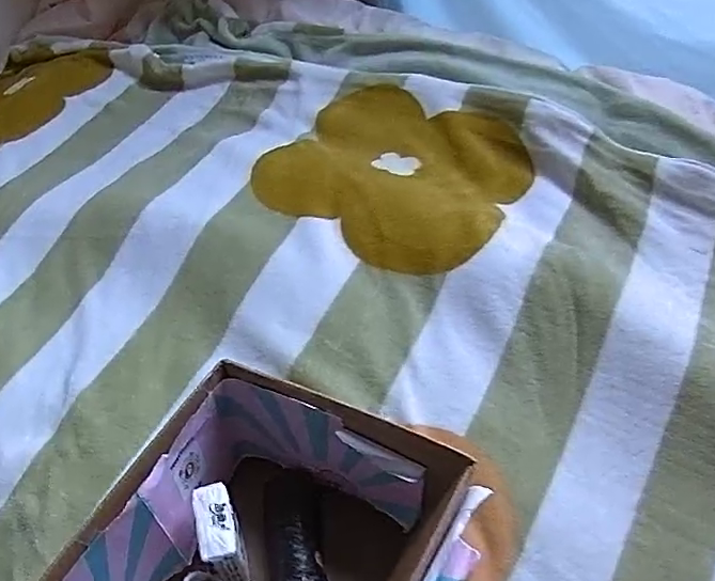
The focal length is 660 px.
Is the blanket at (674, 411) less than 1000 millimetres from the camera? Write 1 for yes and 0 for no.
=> 1
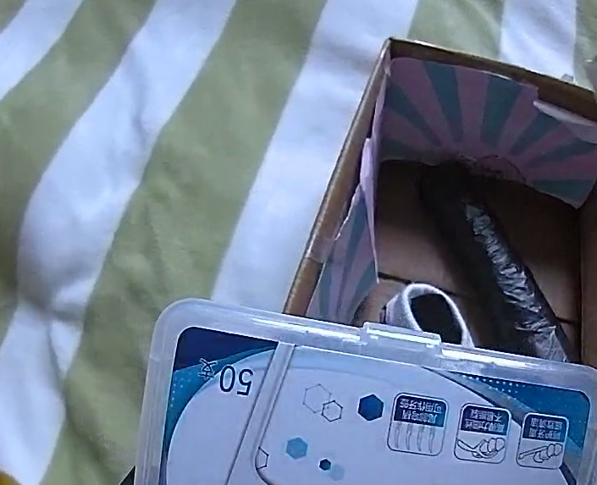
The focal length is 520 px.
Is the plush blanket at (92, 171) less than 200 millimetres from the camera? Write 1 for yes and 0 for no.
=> 0
